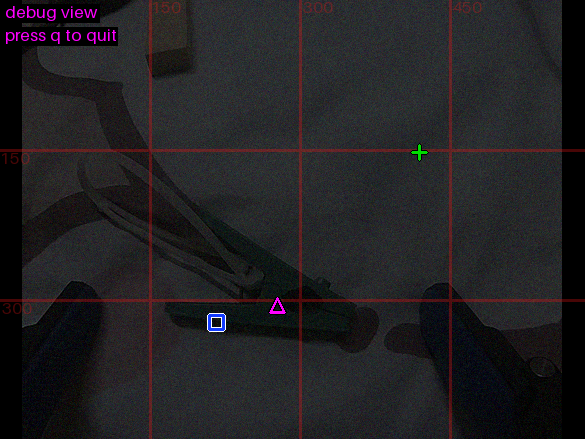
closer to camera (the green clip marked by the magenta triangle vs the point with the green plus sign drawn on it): the green clip marked by the magenta triangle
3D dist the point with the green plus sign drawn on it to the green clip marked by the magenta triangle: 7.1 cm
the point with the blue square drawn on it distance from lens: 10.1 cm
